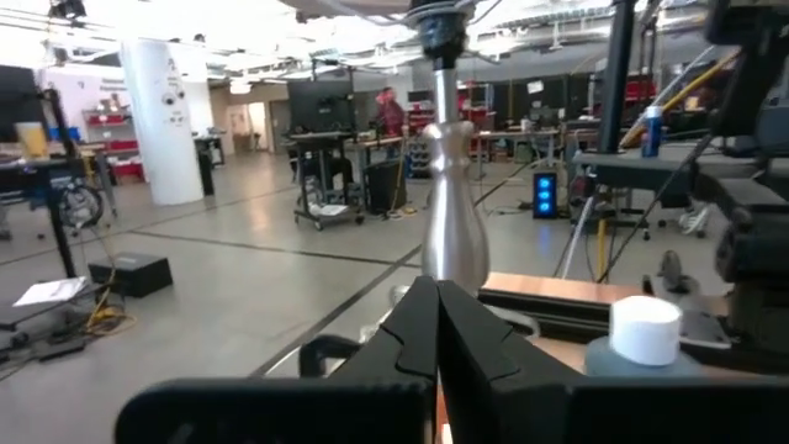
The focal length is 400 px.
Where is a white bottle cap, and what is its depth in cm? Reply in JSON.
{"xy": [645, 316], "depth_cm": 17.8}
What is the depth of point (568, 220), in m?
3.84
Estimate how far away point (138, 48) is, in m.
4.62
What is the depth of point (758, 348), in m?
0.37
